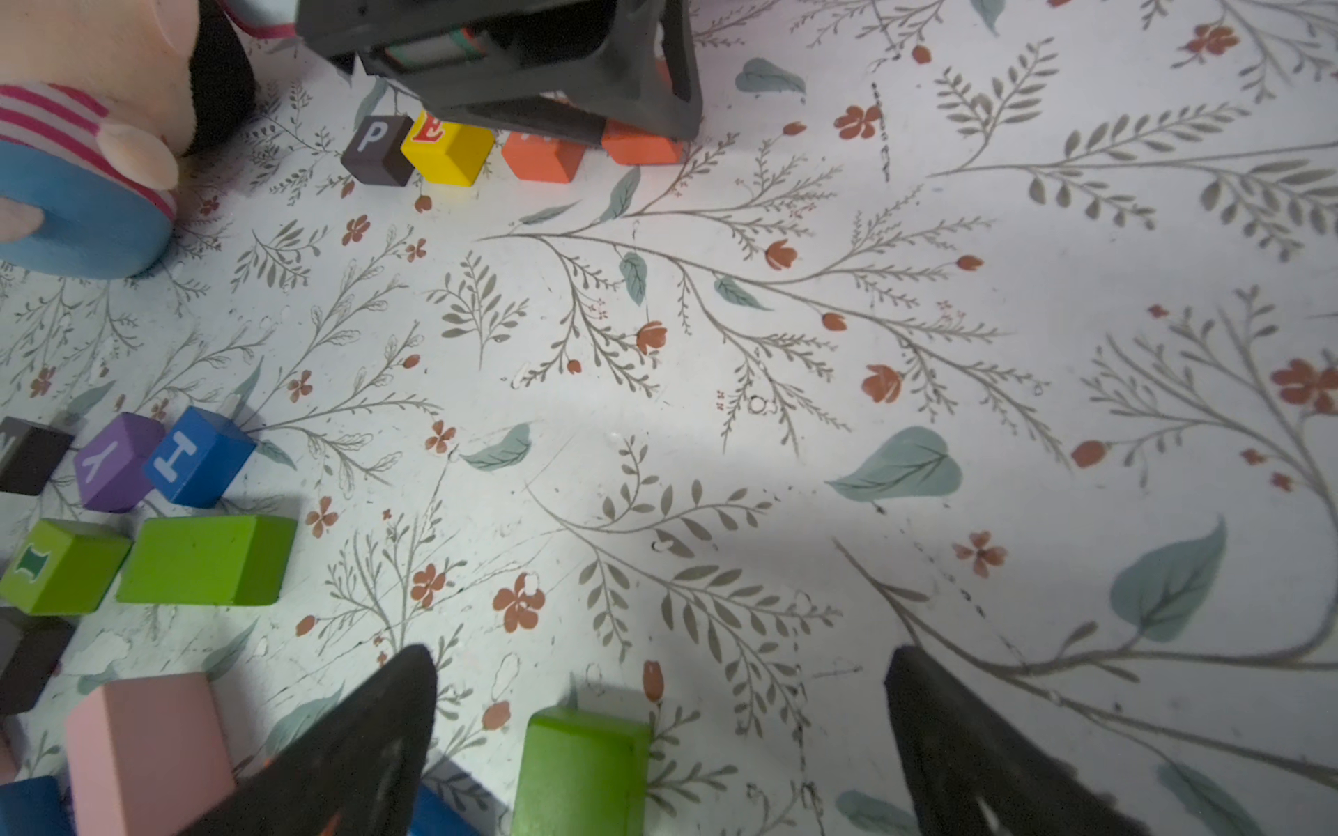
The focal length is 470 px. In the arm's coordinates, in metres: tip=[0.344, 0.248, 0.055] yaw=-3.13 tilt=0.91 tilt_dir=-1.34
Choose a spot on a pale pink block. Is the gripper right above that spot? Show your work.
Pale pink block: pixel (150, 770)
Going straight down, the gripper lands at: (704, 668)
Offset right in the picture: about -0.163 m
Offset up in the picture: about -0.027 m
Picture right, in the arm's axes = (cos(yaw), sin(yaw)) = (cos(-3.13), sin(-3.13)) = (-1.000, -0.012)
Picture up, in the arm's axes = (-sin(yaw), cos(yaw)) = (0.012, -1.000)
Move = offset right * picture right + offset up * picture up = -0.163 * (-1.000, -0.012) + (-0.027) * (0.012, -1.000) = (0.163, 0.029) m
New position = tip + move = (0.344, 0.248) + (0.163, 0.029) = (0.507, 0.277) m
Length of the move = sqrt(0.163^2 + 0.029^2) = 0.166 m
Lined up (within 0.02 m)? 0.166 >= 0.02, so no
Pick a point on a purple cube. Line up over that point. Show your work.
Purple cube: pixel (109, 462)
Going straight down, the gripper lands at: (704, 668)
Offset right in the picture: about -0.253 m
Offset up in the picture: about 0.070 m
Picture right, in the arm's axes = (cos(yaw), sin(yaw)) = (cos(-3.13), sin(-3.13)) = (-1.000, -0.012)
Picture up, in the arm's axes = (-sin(yaw), cos(yaw)) = (0.012, -1.000)
Move = offset right * picture right + offset up * picture up = -0.253 * (-1.000, -0.012) + 0.070 * (0.012, -1.000) = (0.254, -0.067) m
New position = tip + move = (0.344, 0.248) + (0.254, -0.067) = (0.598, 0.181) m
Length of the move = sqrt(0.254^2 + (-0.067)^2) = 0.263 m
Lined up before the move (within 0.02 m)? 0.263 >= 0.02, so no
